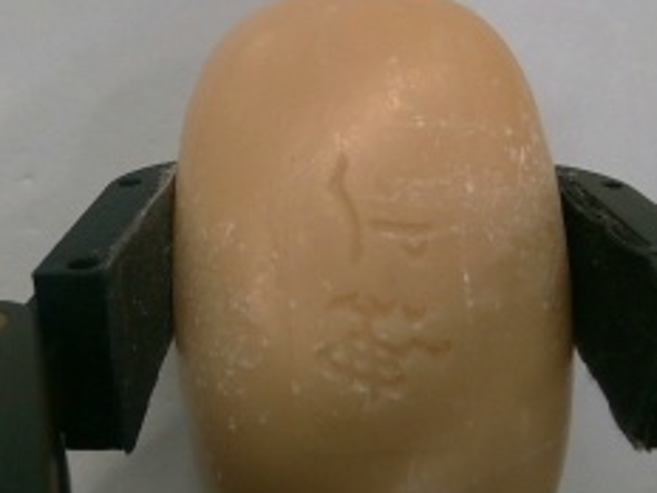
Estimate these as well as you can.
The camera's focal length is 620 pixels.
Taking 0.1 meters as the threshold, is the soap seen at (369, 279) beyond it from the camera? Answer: no
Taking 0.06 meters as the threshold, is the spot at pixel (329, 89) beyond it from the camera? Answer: yes
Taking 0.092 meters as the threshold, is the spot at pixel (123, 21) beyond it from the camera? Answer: yes
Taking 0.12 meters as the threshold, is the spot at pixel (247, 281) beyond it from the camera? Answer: no
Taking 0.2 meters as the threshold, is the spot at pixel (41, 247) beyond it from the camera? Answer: no
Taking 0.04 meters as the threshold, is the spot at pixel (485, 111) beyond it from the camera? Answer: yes
